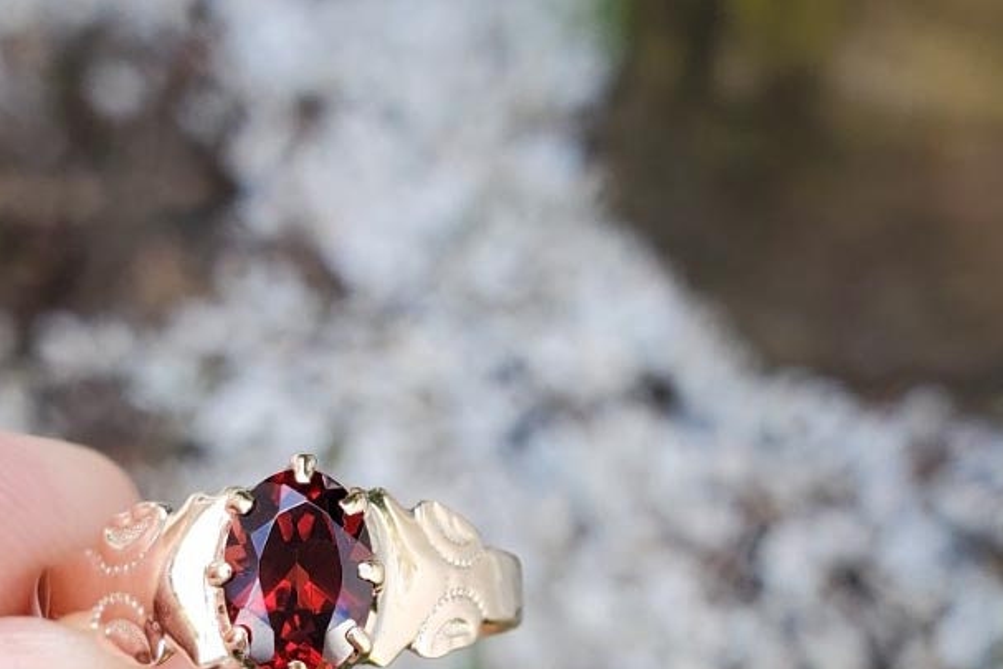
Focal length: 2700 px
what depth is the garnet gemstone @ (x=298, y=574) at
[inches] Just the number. 4.2
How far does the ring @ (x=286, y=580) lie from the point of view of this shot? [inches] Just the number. 4.2
